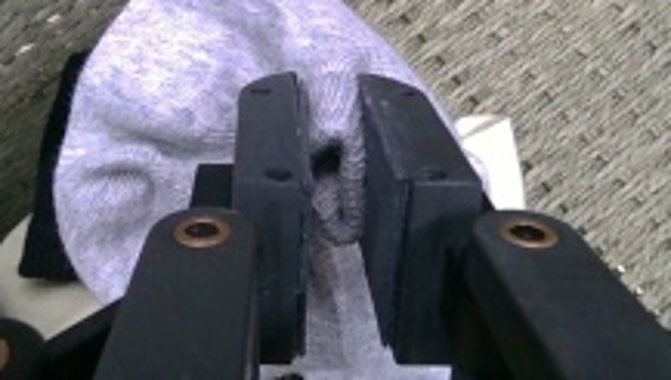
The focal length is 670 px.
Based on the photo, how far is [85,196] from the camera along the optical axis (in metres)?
0.140

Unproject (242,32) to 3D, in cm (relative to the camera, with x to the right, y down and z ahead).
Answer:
(-1.9, -3.2, 13.4)

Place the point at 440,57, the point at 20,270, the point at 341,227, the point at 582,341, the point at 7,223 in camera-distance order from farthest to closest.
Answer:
the point at 440,57 > the point at 7,223 > the point at 20,270 > the point at 341,227 > the point at 582,341

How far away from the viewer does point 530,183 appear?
25.7cm

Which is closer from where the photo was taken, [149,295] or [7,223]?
[149,295]

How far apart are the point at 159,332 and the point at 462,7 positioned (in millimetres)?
232

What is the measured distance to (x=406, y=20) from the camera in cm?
26.4

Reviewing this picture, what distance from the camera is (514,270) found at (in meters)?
0.073

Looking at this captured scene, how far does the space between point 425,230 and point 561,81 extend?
20.2 cm

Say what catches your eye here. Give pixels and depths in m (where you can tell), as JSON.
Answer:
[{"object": "grey sock", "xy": [227, 72], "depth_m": 0.135}, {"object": "black sock", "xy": [47, 180]}]

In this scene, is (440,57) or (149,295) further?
(440,57)

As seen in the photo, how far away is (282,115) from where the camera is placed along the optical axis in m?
0.099

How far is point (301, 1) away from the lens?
125mm

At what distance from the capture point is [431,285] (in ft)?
0.292

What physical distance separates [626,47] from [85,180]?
0.730 feet

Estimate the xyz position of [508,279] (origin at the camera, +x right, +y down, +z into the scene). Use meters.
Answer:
(0.018, 0.009, 0.071)

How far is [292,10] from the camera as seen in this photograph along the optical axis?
12.3cm
